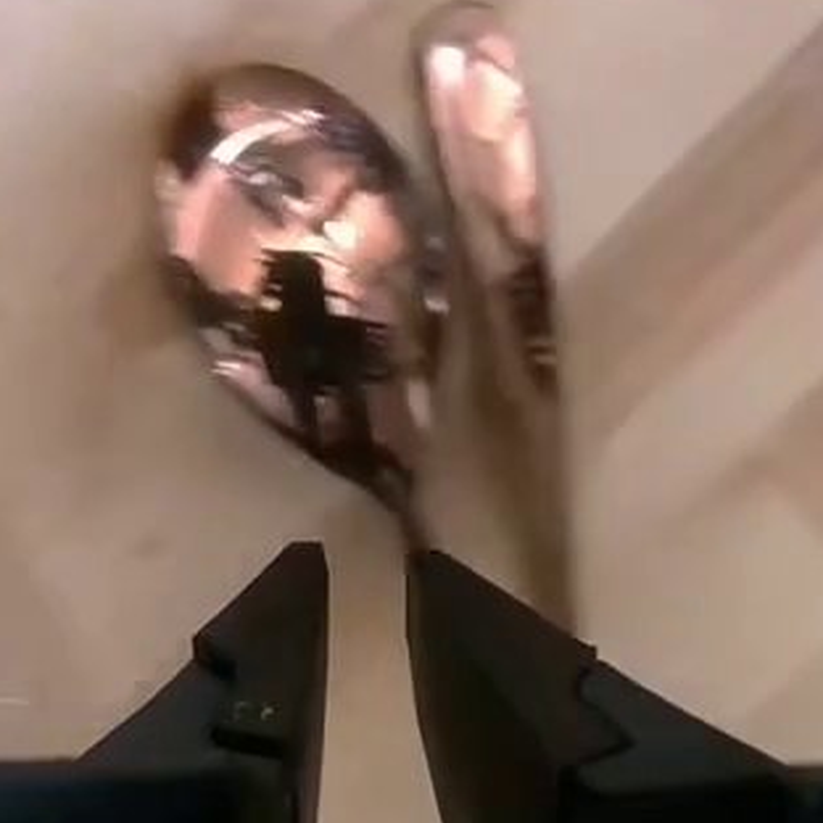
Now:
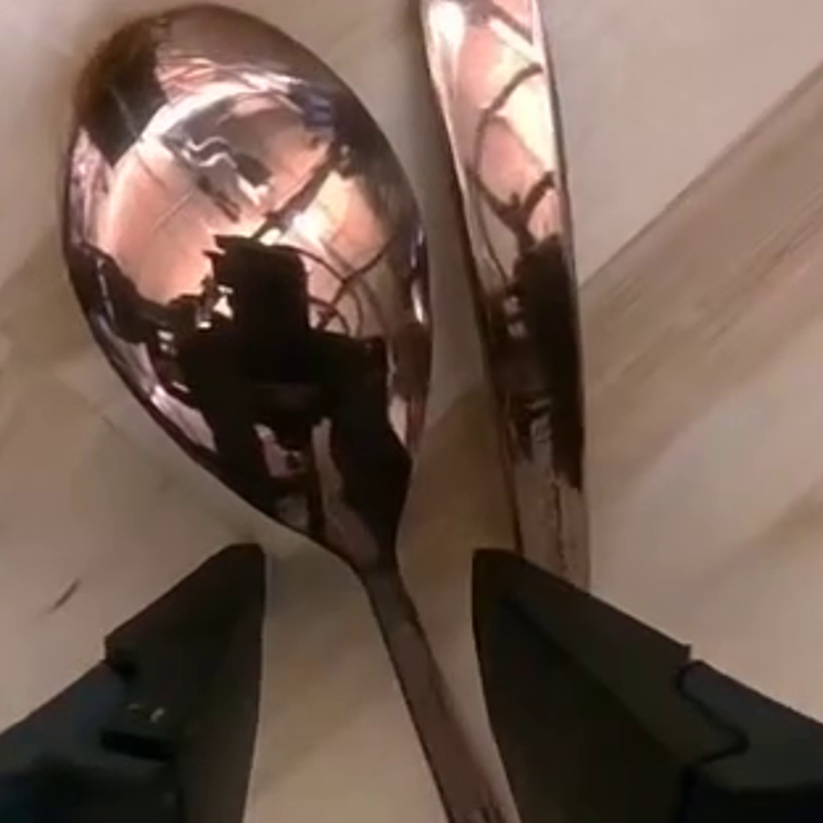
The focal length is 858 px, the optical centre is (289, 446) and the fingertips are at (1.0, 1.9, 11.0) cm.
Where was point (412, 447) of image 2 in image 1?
[432, 415]
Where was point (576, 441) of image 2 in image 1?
[557, 412]
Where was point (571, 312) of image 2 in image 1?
[550, 302]
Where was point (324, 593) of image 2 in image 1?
[367, 536]
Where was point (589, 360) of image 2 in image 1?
[571, 336]
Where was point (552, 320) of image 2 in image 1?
[535, 309]
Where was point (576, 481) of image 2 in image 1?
[559, 444]
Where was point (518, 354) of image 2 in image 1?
[509, 337]
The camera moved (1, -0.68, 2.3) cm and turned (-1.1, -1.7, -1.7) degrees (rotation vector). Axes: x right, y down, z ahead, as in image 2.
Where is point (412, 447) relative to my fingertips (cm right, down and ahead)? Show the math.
Match in image 1: (432, 415)
Lens distortion: small
Corrected for the turn = (432, 415) rotated by (1.1, 1.7, 1.7) degrees = (460, 403)
Shift in x = 460 - 412 = 48 px
Pixels from centre = 460 - 289 = 171 px
Depth = (focal length * move right - pixels from centre * move ahead) / shift = (858 * 1 - 171 * 2.3) / 48 = (858 - 393.3) / 48 = 464.7 / 48 = 9.7 cm
Right of the camera = (x - centre x) * depth / focal length = (412 - 289) * 9.7 / 858 = 1.4 cm
Down from the camera = (y - centre y) * depth / focal length = (447 - 446) * 9.7 / 858 = 0.0 cm
From the fingertips = (right, down, depth) - fingertips = (1.4, 0.0, 9.7) - (1.0, 1.9, 11.0) = (0.4, -1.9, -1.3) cm
Between the fingers? no
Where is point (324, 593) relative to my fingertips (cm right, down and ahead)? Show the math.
Match in image 1: (367, 536)
Lens distortion: small
Corrected for the turn = (367, 536) rotated by (1.1, 1.7, 1.7) degrees = (390, 522)
Shift in y = 522 - 593 = -71 px
Pixels from centre = 522 - 446 = 76 px
Depth = (focal length * move down - pixels from centre * move ahead) / shift = (858 * (-0.68) - 76 * 2.3) / (-71) = (-583.44 - 174.8) / (-71) = -758.24 / (-71) = 10.7 cm
Right of the camera = (x - centre x) * depth / focal length = (324 - 289) * 10.7 / 858 = 0.4 cm
Down from the camera = (y - centre y) * depth / focal length = (593 - 446) * 10.7 / 858 = 1.8 cm
From the fingertips = (right, down, depth) - fingertips = (0.4, 1.8, 10.7) - (1.0, 1.9, 11.0) = (-0.6, -0.1, -0.3) cm
Between the fingers? yes
